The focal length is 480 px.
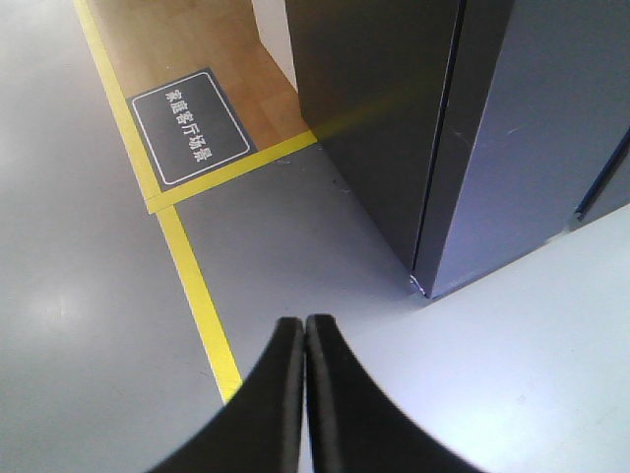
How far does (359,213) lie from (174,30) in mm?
1059

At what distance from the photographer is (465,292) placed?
114.0 cm

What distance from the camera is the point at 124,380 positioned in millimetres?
1152

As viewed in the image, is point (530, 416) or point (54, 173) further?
point (54, 173)

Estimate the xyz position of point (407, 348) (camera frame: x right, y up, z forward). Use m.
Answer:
(0.232, -0.293, 1.092)

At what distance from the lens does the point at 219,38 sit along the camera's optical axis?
5.674ft

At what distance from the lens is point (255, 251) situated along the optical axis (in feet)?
4.175

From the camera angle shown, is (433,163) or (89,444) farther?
(89,444)

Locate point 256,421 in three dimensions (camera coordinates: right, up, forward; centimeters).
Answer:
(-0.7, -2.9, 6.9)

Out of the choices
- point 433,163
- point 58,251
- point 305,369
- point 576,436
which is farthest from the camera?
point 58,251

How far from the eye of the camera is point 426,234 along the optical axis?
93.9cm

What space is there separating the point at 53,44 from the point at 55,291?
107.5cm

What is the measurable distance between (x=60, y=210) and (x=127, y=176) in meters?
0.216

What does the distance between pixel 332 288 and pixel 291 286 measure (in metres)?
0.102

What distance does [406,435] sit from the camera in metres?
0.063

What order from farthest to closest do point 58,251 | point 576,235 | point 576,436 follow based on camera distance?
point 58,251 > point 576,235 > point 576,436

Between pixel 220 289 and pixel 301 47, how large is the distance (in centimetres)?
63.0

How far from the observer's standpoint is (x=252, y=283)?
1.229 meters

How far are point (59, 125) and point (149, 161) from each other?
399 millimetres

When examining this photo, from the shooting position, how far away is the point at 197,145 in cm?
149.5

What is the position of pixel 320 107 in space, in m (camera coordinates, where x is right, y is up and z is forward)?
(0.041, 0.281, 1.226)

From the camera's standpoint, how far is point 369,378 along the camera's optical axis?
8.1cm
